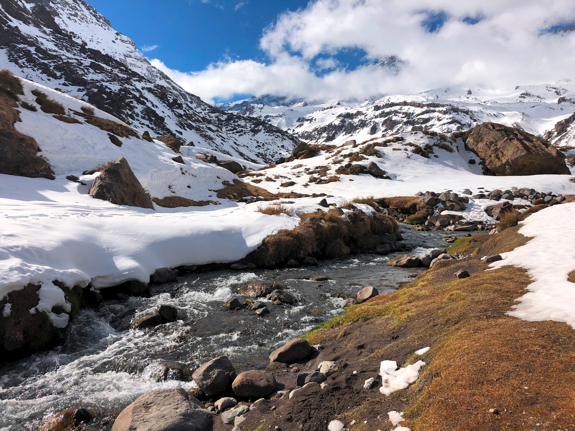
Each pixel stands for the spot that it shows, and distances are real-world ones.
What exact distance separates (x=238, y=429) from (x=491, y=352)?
12.3 ft

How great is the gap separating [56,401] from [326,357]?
209 inches

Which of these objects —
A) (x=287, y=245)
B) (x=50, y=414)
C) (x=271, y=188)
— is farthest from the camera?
(x=271, y=188)

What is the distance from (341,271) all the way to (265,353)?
7.64m

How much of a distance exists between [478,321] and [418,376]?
183 centimetres

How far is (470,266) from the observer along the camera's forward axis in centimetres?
956

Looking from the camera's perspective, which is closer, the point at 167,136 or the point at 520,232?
the point at 520,232

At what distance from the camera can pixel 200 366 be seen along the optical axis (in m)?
6.59

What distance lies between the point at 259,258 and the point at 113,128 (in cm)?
2095

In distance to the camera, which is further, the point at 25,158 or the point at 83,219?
the point at 25,158

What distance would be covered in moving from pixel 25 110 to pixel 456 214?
3497 centimetres

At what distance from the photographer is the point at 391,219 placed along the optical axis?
831 inches

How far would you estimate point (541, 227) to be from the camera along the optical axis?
10.9 metres

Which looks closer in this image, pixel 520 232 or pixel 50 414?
pixel 50 414

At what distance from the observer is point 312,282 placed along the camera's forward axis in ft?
40.6

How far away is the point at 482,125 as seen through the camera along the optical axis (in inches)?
1864

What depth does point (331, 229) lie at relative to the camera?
17.7 metres

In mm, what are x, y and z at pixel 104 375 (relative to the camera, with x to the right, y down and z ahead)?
(-4044, 3547, 6355)

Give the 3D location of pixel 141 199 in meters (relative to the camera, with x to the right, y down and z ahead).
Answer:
(-9.22, -1.00, 18.11)

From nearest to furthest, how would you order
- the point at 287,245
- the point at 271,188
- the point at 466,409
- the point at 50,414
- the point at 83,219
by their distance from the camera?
the point at 466,409 < the point at 50,414 < the point at 83,219 < the point at 287,245 < the point at 271,188

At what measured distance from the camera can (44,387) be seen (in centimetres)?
592

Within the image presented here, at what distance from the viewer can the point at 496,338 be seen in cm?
421

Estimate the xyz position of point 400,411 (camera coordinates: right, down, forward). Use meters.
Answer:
(1.41, 2.45, 3.59)
